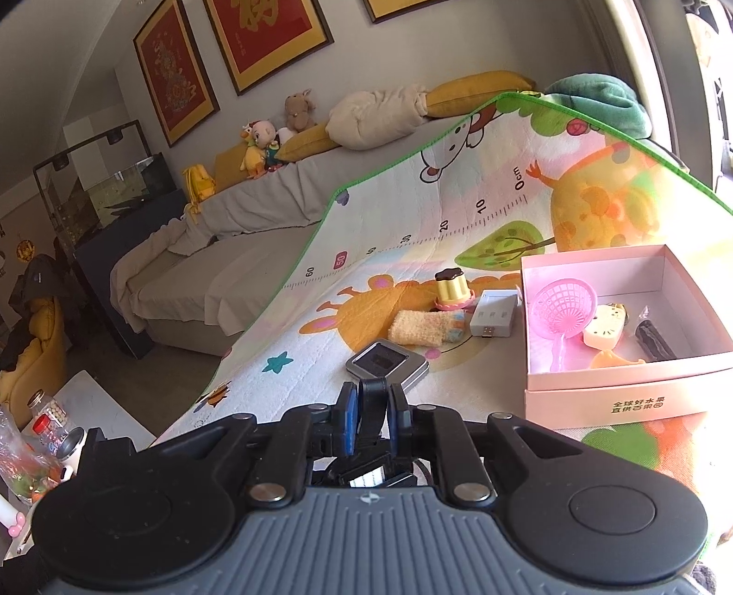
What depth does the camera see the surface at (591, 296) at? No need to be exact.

Roughly 31 cm.

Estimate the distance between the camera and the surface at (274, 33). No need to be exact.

Around 135 cm.

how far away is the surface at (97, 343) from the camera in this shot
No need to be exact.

I'd say 265 cm.

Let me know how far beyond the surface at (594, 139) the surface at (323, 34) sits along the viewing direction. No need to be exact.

84 cm behind.

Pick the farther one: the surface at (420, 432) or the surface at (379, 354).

My answer is the surface at (379, 354).

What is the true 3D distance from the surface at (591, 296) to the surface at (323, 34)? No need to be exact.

About 163 cm.

